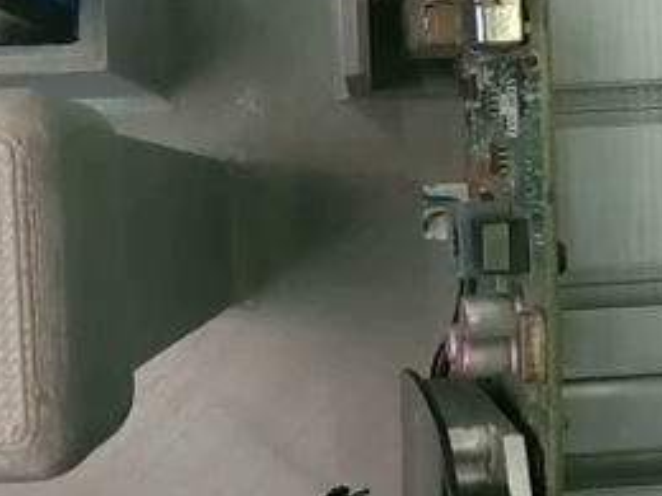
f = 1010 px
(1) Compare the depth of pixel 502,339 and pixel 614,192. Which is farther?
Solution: pixel 614,192
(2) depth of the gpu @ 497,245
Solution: about 13.9 cm
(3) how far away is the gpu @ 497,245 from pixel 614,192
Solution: about 8.3 cm
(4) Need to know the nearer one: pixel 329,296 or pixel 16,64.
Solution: pixel 16,64
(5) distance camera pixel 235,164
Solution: about 21.3 cm
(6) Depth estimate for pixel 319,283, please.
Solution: about 21.3 cm
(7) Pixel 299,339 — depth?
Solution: about 21.4 cm
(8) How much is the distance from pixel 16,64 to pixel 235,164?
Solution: about 5.2 cm
